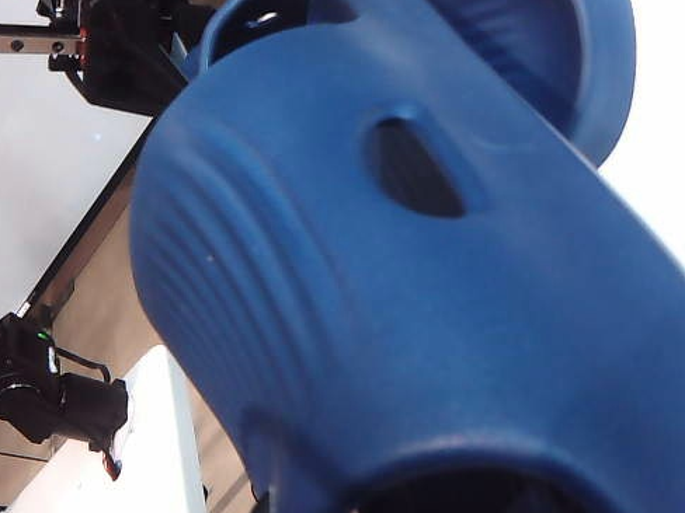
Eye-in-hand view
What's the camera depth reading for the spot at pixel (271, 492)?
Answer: 9.2 centimeters
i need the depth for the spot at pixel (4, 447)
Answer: 313.2 centimeters
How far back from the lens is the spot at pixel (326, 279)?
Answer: 9.7 centimeters
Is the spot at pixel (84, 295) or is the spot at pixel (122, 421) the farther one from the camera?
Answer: the spot at pixel (84, 295)
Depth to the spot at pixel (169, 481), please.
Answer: 56.5 centimeters
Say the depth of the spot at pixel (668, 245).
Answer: 30.7 centimeters
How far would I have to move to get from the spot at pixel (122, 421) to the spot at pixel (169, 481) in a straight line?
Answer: 12.2 centimeters
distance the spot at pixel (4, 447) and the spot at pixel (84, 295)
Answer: 80.7 centimeters
